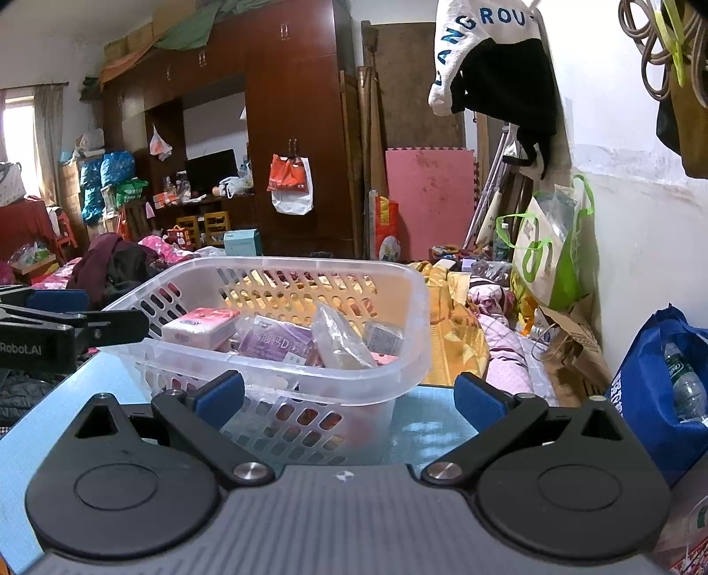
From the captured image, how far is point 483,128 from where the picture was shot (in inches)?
90.38

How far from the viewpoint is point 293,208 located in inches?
94.02

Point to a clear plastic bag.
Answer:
(338,338)

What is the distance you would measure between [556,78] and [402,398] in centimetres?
120.7

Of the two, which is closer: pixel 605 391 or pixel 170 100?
pixel 605 391

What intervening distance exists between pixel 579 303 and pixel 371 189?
77.51 inches

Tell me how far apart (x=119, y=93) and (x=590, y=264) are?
13.147 ft

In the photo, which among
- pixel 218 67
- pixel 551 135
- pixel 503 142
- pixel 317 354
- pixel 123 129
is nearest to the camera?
pixel 317 354

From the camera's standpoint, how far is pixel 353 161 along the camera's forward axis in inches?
89.90

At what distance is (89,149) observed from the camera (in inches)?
95.23

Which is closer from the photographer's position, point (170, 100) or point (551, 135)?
point (551, 135)

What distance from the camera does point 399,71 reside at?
226.4cm

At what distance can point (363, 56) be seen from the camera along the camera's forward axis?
7.384 ft

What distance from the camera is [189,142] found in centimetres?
285.7

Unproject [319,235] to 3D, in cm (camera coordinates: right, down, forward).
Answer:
(-24.3, -46.8, 247.9)

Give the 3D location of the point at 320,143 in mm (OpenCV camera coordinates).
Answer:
(-223, -1105, 2193)

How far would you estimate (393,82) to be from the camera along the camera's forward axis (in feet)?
7.584

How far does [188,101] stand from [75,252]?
190.3 centimetres

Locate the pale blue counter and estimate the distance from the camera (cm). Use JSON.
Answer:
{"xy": [424, 424], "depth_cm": 29.7}
